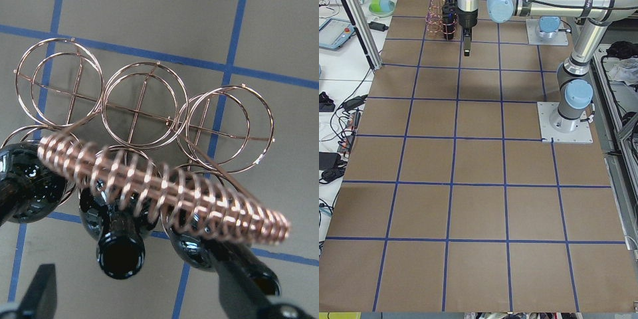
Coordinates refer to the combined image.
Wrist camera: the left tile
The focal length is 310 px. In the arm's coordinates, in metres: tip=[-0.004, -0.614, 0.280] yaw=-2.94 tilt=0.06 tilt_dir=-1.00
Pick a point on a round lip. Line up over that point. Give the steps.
Round lip: at (119, 255)
Spot straight below the gripper: (135, 264)
Gap right in the image: about -0.009 m
Gap up in the image: about 0.006 m
Image right, in the arm's axes = (cos(yaw), sin(yaw)) = (cos(-2.94), sin(-2.94)) = (-0.980, -0.200)
Image up, in the arm's axes = (-sin(yaw), cos(yaw)) = (0.200, -0.980)
Move = gap right * image right + gap up * image up = -0.009 * (-0.980, -0.200) + 0.006 * (0.200, -0.980) = (0.010, -0.004) m
Target = tip + move = (-0.004, -0.614) + (0.010, -0.004) = (0.006, -0.618) m
Length of the move = sqrt(0.010^2 + (-0.004)^2) = 0.011 m
Lined up to begin with (within 0.02 m)? 0.011 < 0.02, so yes
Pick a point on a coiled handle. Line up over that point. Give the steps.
Coiled handle: at (165, 189)
Spot straight below the gripper: (135, 264)
Gap right in the image: about 0.006 m
Gap up in the image: about 0.052 m
Image right, in the arm's axes = (cos(yaw), sin(yaw)) = (cos(-2.94), sin(-2.94)) = (-0.980, -0.200)
Image up, in the arm's axes = (-sin(yaw), cos(yaw)) = (0.200, -0.980)
Move = gap right * image right + gap up * image up = 0.006 * (-0.980, -0.200) + 0.052 * (0.200, -0.980) = (0.005, -0.052) m
Target = tip + move = (-0.004, -0.614) + (0.005, -0.052) = (0.001, -0.666) m
Length of the move = sqrt(0.005^2 + (-0.052)^2) = 0.052 m
Lined up to begin with (within 0.02 m)? 0.052 >= 0.02, so no
